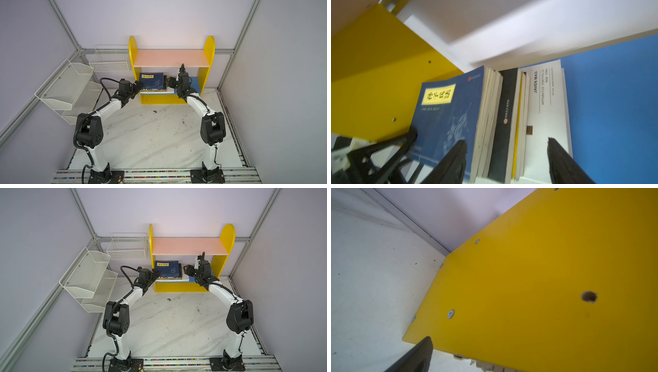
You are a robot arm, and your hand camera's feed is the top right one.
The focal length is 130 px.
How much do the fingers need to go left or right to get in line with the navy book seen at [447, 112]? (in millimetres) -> left 90
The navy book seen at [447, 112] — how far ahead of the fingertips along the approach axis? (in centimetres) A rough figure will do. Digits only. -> 9
